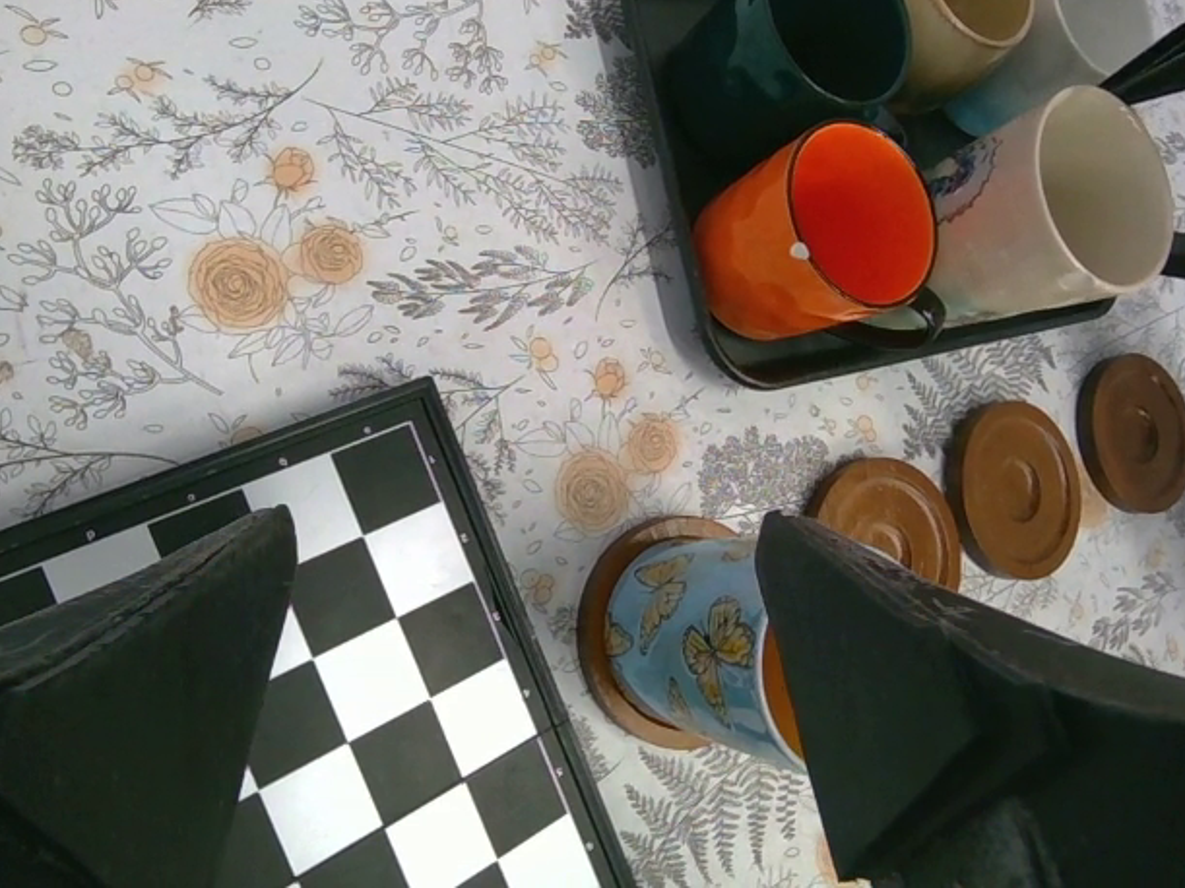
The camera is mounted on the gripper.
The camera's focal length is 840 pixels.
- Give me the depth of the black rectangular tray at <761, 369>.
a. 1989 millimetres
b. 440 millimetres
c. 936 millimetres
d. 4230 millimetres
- b
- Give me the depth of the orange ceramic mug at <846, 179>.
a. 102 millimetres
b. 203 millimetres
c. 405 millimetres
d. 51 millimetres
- c
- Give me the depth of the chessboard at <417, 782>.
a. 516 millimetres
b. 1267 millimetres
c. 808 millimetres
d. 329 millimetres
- d
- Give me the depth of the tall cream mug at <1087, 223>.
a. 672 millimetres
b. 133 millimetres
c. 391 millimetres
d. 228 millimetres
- c
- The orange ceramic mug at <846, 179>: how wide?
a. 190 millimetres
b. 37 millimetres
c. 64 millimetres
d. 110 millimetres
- d
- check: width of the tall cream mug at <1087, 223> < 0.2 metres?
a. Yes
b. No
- a
